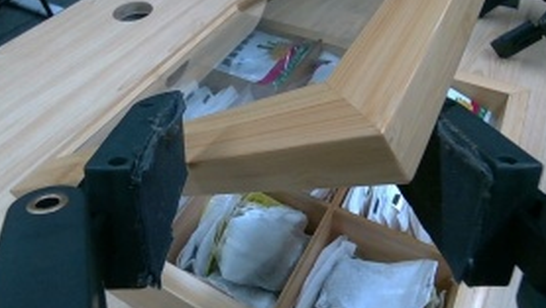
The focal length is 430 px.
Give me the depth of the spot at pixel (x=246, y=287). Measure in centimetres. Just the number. 23.0
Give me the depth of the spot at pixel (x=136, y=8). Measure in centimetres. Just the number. 52.3
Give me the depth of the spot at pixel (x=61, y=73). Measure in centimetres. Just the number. 43.7
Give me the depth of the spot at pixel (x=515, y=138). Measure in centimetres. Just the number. 25.5
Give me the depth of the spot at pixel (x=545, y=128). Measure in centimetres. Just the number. 36.1
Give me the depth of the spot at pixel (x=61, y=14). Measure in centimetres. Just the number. 52.0
